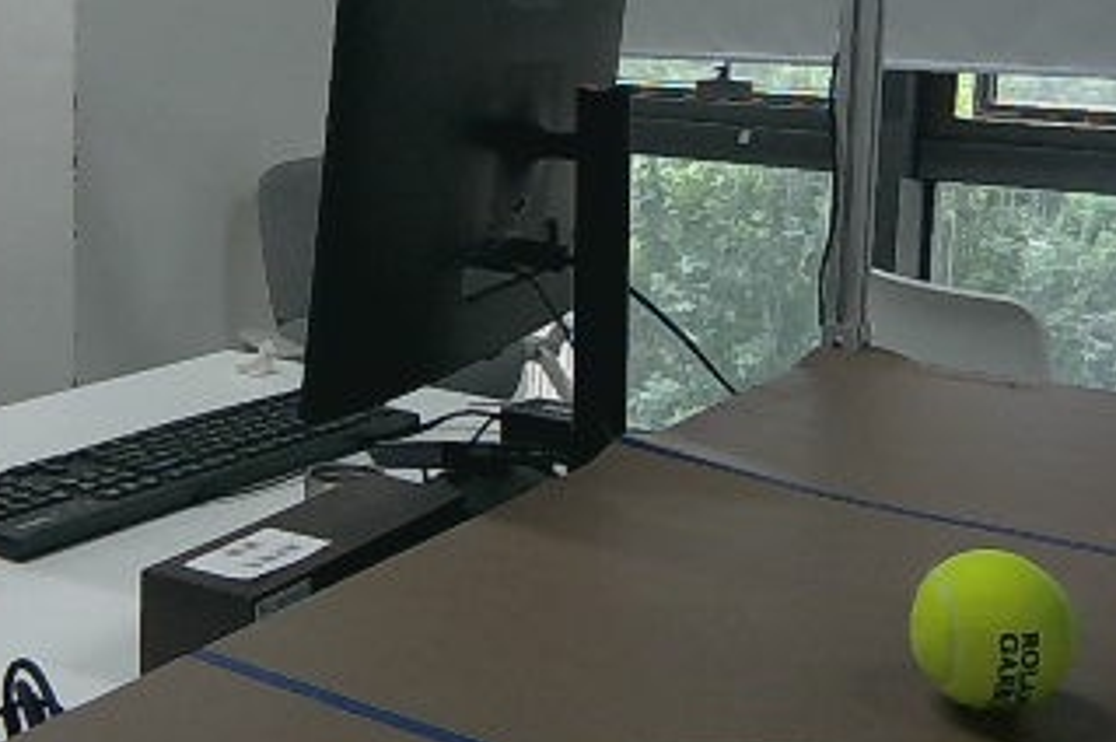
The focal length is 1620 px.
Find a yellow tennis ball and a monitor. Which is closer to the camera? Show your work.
Yellow tennis ball: pixel (991, 614), depth ≈ 68.0 cm
Monitor: pixel (477, 113), depth ≈ 113.1 cm
Depths: 68.0 < 113.1
Answer: yellow tennis ball
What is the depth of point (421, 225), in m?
1.070
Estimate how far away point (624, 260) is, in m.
1.208
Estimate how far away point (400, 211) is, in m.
1.041
